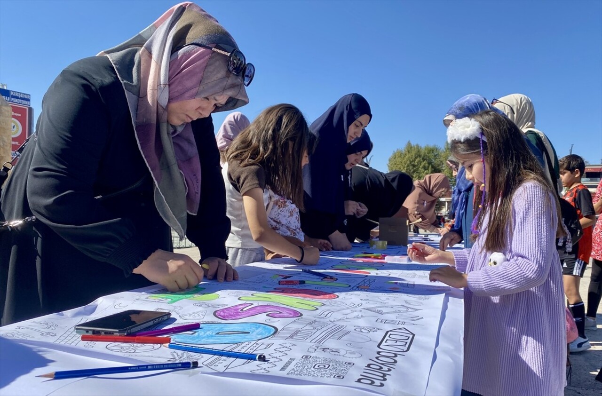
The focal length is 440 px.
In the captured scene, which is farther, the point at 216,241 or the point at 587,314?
the point at 587,314

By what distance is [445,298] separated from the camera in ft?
4.26

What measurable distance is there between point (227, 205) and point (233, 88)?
95cm

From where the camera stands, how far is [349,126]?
10.4 feet

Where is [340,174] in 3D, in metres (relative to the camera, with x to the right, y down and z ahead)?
(0.29, -0.17, 3.20)

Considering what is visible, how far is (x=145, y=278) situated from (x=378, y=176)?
121 inches

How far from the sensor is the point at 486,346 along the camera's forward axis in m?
1.45

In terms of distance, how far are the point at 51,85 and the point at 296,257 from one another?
3.94 ft

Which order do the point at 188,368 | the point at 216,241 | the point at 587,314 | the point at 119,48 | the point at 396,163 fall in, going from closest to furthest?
1. the point at 188,368
2. the point at 119,48
3. the point at 216,241
4. the point at 587,314
5. the point at 396,163

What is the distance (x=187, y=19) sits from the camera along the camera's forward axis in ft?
4.84

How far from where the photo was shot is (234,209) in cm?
238

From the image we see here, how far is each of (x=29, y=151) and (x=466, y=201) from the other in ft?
8.55

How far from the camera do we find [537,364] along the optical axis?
1299 millimetres

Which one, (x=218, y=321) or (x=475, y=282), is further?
(x=475, y=282)

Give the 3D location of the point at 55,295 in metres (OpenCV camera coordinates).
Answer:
(-0.71, 0.28, 1.27)

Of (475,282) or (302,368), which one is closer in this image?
(302,368)

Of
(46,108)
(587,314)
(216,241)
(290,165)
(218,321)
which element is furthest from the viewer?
(587,314)

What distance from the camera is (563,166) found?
15.7 ft

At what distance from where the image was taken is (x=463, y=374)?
4.87 feet

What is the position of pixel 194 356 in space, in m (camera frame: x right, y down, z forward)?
(-0.17, 0.26, 0.71)

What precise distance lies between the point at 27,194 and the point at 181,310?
0.53 meters

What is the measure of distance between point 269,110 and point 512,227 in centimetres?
136

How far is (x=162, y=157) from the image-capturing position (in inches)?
57.0
